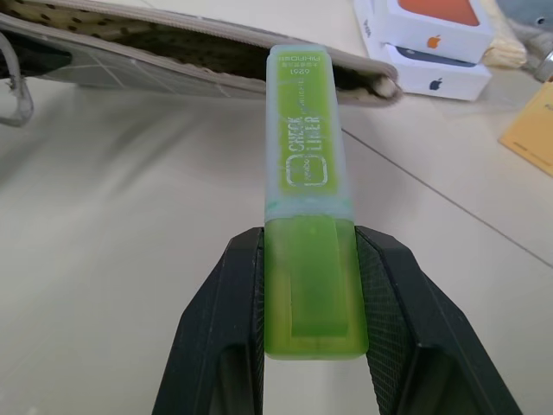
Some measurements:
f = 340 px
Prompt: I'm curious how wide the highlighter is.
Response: I'd estimate 2.4 cm.

